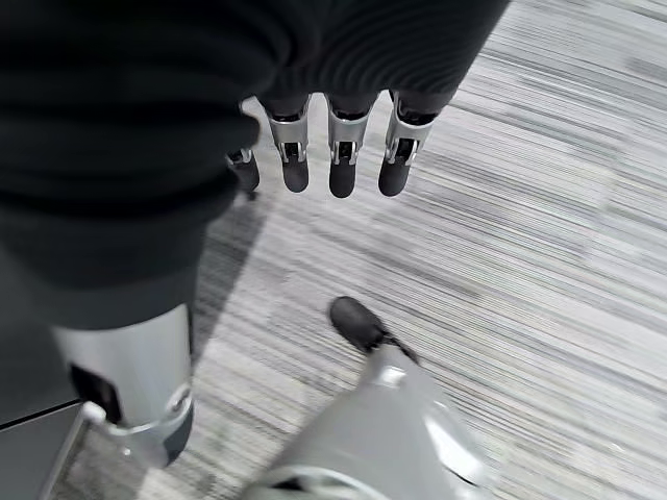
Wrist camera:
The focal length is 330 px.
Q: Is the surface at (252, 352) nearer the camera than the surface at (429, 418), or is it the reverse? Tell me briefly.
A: Should be the surface at (429, 418).
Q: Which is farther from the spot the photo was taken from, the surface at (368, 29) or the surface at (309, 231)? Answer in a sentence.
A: The surface at (309, 231), it's more distant.
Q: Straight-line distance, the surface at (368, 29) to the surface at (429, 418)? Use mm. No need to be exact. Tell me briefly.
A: Roughly 282 millimeters.
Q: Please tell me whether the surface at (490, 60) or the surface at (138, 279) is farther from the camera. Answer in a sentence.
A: The surface at (490, 60) is the more distant one.
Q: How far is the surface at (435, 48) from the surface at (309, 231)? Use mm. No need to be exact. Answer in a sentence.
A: The distance is about 565 millimeters.
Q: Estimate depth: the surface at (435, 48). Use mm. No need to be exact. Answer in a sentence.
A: It's about 72 millimeters away.
